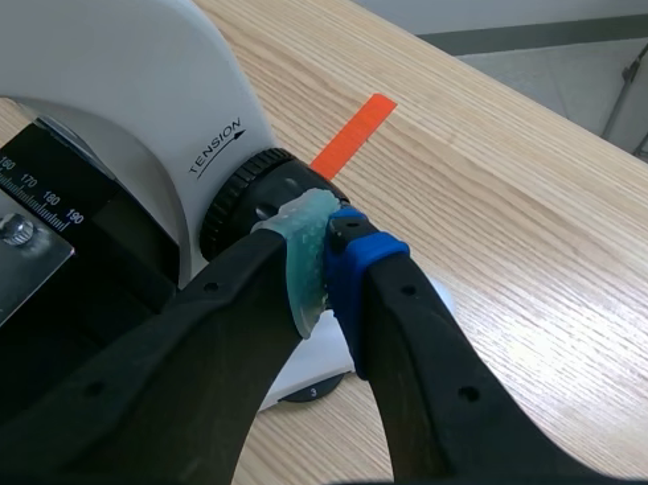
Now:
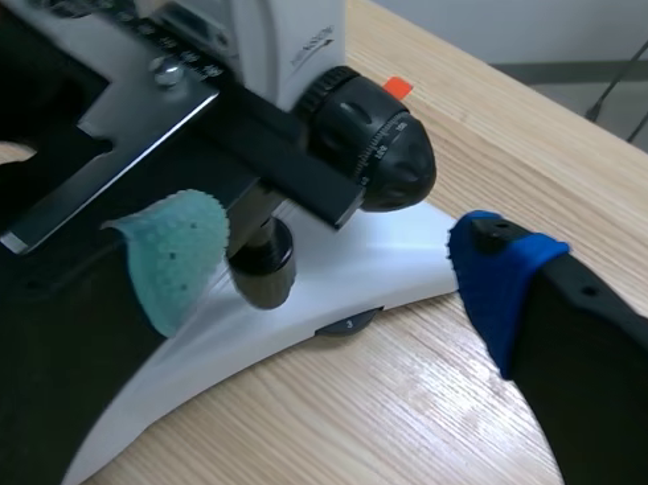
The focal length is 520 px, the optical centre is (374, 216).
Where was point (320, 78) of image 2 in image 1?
[239, 169]
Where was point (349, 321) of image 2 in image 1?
[313, 389]
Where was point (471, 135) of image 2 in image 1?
[459, 158]
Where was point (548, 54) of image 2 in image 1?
[580, 11]
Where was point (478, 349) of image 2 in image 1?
hidden
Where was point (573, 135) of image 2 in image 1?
[574, 152]
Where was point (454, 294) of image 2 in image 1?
hidden
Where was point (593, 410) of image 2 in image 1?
on the gripper
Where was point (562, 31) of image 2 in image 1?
out of view
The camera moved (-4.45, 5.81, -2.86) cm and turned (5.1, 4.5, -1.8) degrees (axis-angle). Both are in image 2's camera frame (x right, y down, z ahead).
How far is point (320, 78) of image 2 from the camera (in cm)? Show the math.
Same point in image 1: (239, 169)
Lens distortion: small
With the camera's turn undone = (239, 169) rotated by (-5.1, -4.5, 1.8) degrees = (196, 210)
Disparity in y = 210 - 78 = 132 px
Pixels from centre = 210 - 216 = -6 px
Depth = (focal length * move down - pixels from centre * move ahead) / disparity = (520 * 5.81 - (-6) * (-2.86)) / 132 = (3021.2 - 17.16) / 132 = 3004.04 / 132 = 22.8 cm
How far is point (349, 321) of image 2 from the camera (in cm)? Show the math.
Same point in image 1: (313, 389)
Lens distortion: small
With the camera's turn undone = (313, 389) rotated by (-5.1, -4.5, 1.8) degrees = (262, 442)
Disparity in y = 442 - 321 = 121 px
Pixels from centre = 442 - 216 = 226 px
Depth = (focal length * move down - pixels from centre * move ahead) / disparity = (520 * 5.81 - 226 * (-2.86)) / 121 = (3021.2 - (-646.36)) / 121 = 3667.56 / 121 = 30.3 cm
